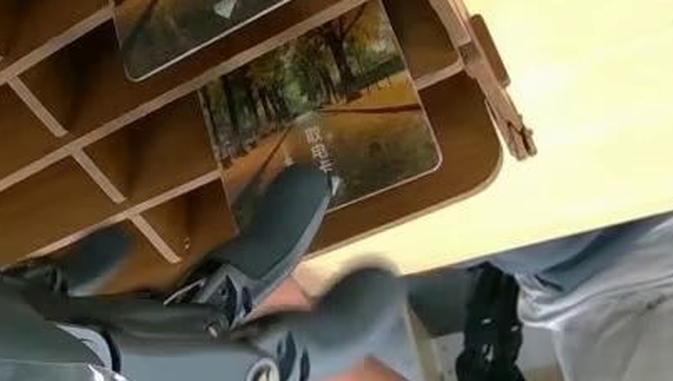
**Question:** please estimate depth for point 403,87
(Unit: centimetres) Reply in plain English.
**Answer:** That's 15.1 centimeters.

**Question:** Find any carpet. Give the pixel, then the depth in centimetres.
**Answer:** The camera can't see the carpet from here.

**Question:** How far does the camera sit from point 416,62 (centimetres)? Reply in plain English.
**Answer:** Around 15.5 centimeters.

